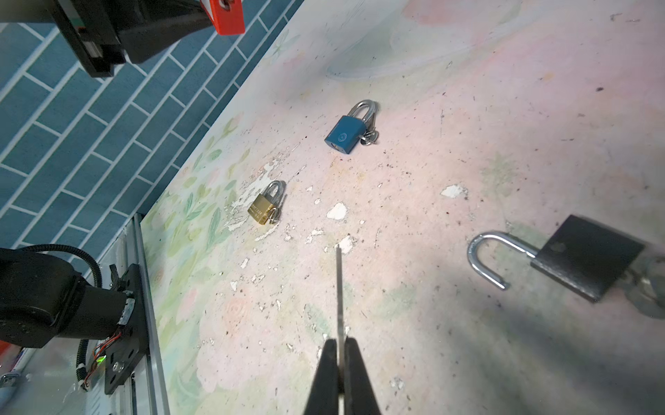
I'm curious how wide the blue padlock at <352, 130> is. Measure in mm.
About 63 mm across.
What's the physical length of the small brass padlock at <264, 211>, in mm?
Best guess, 56 mm.
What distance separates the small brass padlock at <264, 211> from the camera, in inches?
10.8 in.
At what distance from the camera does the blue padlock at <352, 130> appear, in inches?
Depth: 9.7 in.
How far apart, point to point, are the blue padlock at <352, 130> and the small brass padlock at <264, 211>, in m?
roughly 0.132 m
